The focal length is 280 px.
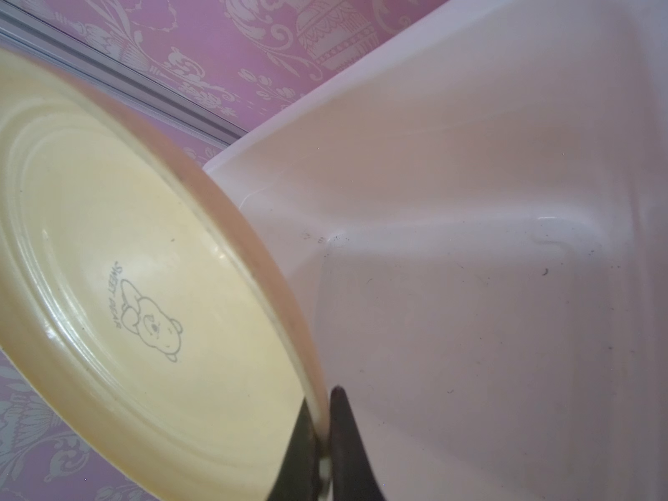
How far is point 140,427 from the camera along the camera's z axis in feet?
0.524

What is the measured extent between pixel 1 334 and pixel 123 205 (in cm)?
11.6

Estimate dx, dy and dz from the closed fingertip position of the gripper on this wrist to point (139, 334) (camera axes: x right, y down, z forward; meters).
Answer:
(-0.092, -0.009, 0.041)

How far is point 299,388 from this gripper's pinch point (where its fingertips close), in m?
0.009

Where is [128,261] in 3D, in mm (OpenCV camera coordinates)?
(-88, 4, 117)

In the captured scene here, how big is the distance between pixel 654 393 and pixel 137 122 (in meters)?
0.260

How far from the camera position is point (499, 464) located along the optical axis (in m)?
0.203

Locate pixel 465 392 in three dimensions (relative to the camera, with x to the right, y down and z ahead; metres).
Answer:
(0.101, 0.101, 0.222)

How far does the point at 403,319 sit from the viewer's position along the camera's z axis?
0.271 metres

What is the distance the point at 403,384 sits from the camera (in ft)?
0.834

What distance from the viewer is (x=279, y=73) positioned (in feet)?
1.116

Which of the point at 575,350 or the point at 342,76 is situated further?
the point at 575,350

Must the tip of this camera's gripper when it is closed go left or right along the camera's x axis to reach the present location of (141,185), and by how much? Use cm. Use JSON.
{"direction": "left", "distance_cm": 6.0}

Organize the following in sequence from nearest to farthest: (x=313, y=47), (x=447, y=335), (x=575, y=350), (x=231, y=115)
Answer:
(x=575, y=350)
(x=447, y=335)
(x=313, y=47)
(x=231, y=115)

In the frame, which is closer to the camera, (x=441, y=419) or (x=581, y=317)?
(x=581, y=317)

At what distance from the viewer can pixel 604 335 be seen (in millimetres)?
182

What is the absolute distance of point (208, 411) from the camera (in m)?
0.139

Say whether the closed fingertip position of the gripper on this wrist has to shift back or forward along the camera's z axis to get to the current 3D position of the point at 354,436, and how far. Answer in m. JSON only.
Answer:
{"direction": "back", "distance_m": 0.022}

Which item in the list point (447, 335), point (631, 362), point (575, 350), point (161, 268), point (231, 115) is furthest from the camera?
point (231, 115)

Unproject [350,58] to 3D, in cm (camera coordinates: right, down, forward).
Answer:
(1.7, -18.8, 29.1)

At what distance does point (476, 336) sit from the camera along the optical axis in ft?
0.742

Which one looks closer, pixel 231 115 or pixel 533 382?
pixel 533 382

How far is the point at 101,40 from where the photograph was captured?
35.3cm

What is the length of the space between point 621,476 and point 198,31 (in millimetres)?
482

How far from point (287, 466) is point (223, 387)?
0.074 m

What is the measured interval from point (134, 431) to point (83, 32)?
458mm

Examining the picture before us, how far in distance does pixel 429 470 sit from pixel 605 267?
0.601ft
